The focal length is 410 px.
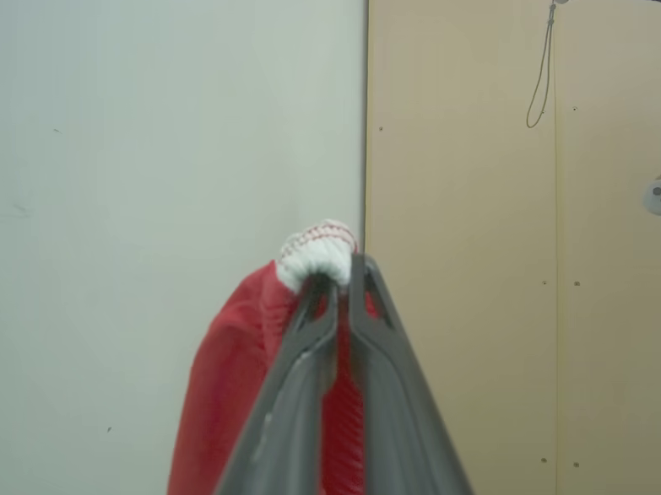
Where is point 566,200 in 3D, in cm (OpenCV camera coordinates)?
(48.5, -9.7, 83.1)

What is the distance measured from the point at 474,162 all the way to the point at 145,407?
80.4cm

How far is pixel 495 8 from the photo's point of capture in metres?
0.911

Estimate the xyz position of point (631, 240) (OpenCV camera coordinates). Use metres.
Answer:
(0.584, -0.013, 0.778)

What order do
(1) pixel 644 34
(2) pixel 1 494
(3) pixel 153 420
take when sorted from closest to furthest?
(2) pixel 1 494 < (3) pixel 153 420 < (1) pixel 644 34

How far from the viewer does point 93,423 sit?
22.51 inches

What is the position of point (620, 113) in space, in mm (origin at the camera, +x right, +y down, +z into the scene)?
(583, -270, 806)

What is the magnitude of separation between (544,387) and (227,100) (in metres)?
0.825

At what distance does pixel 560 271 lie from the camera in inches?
32.59

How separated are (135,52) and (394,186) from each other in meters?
0.593

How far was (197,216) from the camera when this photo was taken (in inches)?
28.56

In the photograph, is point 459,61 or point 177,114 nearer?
point 177,114

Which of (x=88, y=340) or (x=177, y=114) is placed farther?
(x=177, y=114)

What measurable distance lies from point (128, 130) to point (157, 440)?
49.6 cm

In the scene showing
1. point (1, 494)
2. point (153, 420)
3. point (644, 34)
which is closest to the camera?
point (1, 494)

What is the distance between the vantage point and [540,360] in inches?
32.45

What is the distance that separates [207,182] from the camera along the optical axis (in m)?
0.738

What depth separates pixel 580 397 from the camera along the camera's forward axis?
31.05 inches

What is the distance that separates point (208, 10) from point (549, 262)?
2.617ft

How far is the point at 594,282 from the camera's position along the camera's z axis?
2.625 ft

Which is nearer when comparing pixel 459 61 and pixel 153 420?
pixel 153 420

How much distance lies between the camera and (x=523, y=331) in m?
0.843

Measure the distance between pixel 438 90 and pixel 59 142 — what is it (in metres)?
0.773
